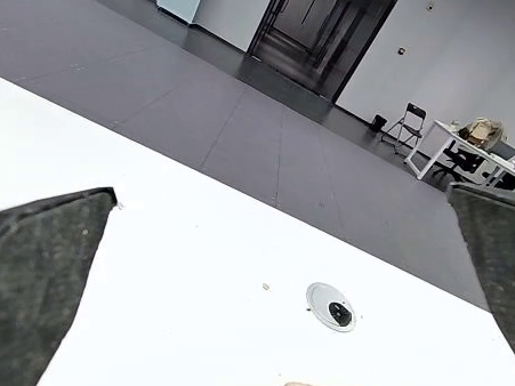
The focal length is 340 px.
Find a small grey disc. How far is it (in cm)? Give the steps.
Location: (329, 305)
Edges: (310, 286), (352, 328)
Size in pixels = √((352 − 310)² + (328 − 286)²) = 59 px
Physical size ≈ 6.1 cm
Distance = focal length × physical size / size in pixels = 340 × 6.1 / 59 = 35.2 cm
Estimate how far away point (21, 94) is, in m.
0.385
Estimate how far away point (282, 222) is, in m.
0.451
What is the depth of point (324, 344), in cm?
31.7
